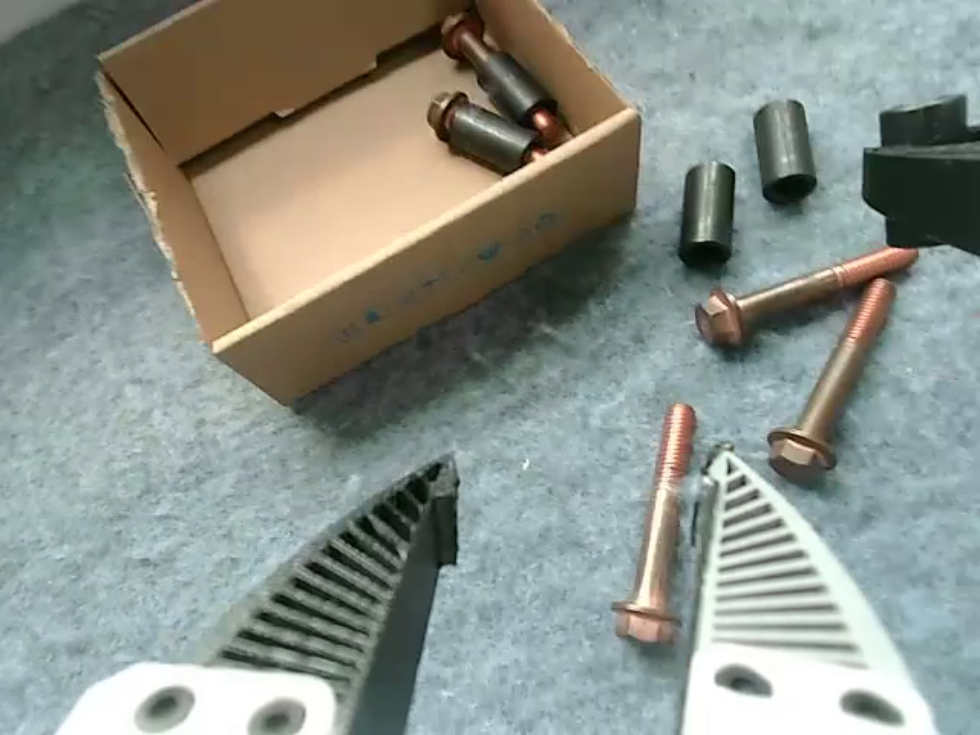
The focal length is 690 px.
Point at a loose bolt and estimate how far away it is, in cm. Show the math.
Location: (660, 519)
Opposite edges: (642, 642), (665, 416)
Span in pixels = sqrt((665 - 642)^2 + (642 - 416)^2) = 227 px
Physical span: about 7.0 cm
Depth = focal length * physical span / span in pixels = 690 * 7.0 / 227 = 21.3 cm
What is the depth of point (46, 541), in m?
0.255
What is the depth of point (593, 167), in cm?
22.9
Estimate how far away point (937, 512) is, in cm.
20.6
